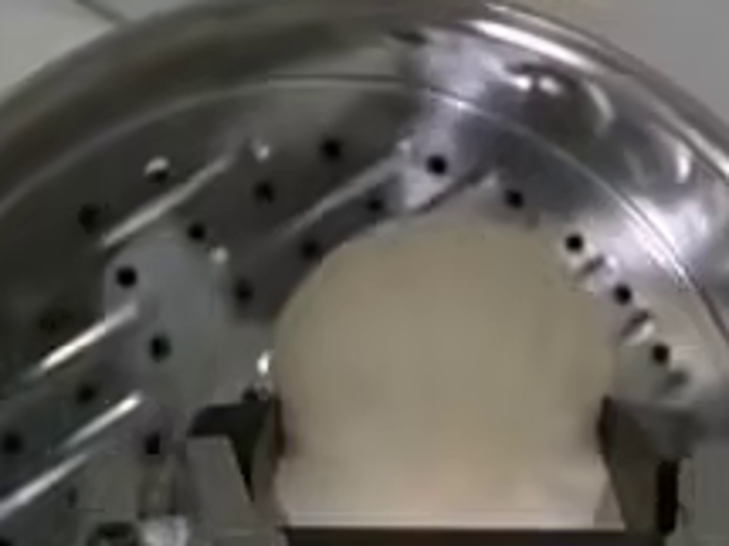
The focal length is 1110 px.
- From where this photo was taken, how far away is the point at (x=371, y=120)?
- The point at (x=371, y=120) sits about 29.6 cm away.
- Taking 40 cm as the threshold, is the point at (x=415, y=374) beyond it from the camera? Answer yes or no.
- no
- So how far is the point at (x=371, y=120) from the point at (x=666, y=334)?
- Roughly 9.9 cm.
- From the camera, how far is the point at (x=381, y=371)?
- Around 23.0 cm.
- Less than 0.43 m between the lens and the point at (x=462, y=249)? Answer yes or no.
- yes
